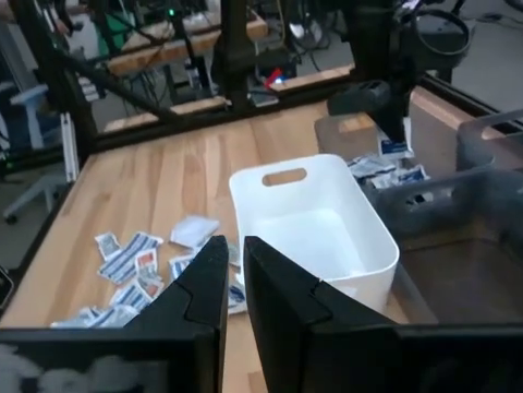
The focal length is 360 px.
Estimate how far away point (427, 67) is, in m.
0.361
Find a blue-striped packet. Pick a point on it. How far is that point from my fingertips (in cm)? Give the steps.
Where the fingertips would meet: pixel (243, 256), depth ≈ 10.9 cm
Blue-striped packet: pixel (143, 241), depth ≈ 51.1 cm
Forward = object depth − fingertip depth = 51.1 − 10.9 = 40.2 cm
Right of the fingertips ≈ -10.5 cm
Down from the fingertips ≈ 4.7 cm
Distance = √(forward² + right² + down²) = √(40.2² + (-10.5)² + 4.7²) = 41.8 cm
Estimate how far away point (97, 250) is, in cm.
52.4
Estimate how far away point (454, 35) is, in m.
0.340
